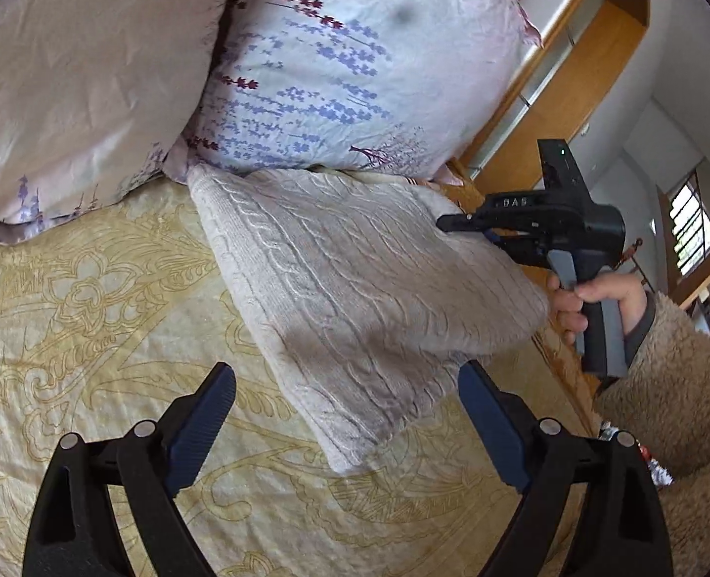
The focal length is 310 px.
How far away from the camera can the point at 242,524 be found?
0.107m

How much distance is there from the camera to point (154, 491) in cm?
4.5

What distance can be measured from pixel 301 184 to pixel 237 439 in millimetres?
210

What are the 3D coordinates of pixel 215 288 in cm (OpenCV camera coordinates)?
(-9.1, 0.0, 18.4)

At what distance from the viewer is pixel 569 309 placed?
0.649 feet

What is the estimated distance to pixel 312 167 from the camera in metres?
0.310

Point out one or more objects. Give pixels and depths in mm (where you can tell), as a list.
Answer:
- plainer pinkish pillow (68,81)
- bedspread (103,319): 132 mm
- fuzzy tan sleeve (671,383)

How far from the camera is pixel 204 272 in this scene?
18.7 centimetres

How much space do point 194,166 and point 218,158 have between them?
0.025 m

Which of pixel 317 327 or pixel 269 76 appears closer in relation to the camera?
pixel 317 327

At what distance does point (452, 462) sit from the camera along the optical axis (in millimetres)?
180

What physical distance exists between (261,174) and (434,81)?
20.1 cm

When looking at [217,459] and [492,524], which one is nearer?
[217,459]

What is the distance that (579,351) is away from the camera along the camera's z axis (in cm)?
18.8

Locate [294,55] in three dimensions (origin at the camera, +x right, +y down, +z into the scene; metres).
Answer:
(-0.047, -0.188, 0.189)

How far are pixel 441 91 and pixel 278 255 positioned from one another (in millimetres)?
252

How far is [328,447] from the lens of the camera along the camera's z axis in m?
0.135

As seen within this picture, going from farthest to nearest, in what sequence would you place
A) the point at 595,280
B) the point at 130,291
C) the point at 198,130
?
1. the point at 198,130
2. the point at 595,280
3. the point at 130,291
